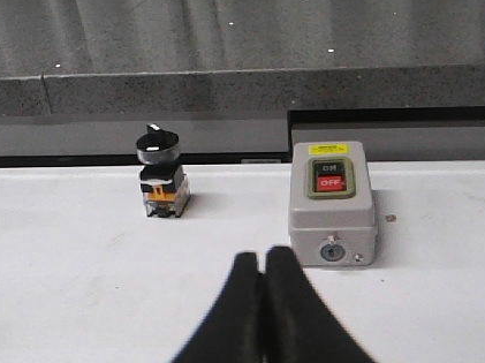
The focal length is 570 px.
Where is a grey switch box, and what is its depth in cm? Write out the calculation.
Location: (333, 231)
Endpoints: (289, 203), (373, 203)
Apparent size = 373 - 289 = 84 px
True size ≈ 5.6 cm
Depth = focal length * true size / apparent size = 570 * 5.6 / 84 = 38.0 cm
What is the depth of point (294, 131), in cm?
53.1
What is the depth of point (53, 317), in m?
0.37
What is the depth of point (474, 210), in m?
0.45
